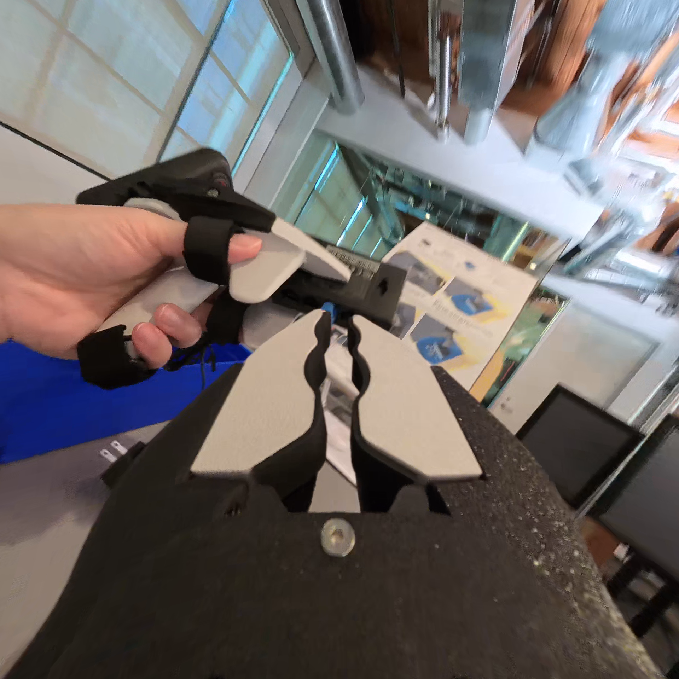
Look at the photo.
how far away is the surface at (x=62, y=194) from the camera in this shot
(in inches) About 83.6in.
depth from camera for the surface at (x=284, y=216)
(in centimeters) 363.0cm, roughly.
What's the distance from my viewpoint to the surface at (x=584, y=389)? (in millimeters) Somewhere near 3445mm.
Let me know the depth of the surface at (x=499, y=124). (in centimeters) I'd estimate 261.5cm.
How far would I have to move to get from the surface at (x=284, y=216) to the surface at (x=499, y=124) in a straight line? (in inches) About 95.8in apart.
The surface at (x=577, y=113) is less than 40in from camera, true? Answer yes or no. no
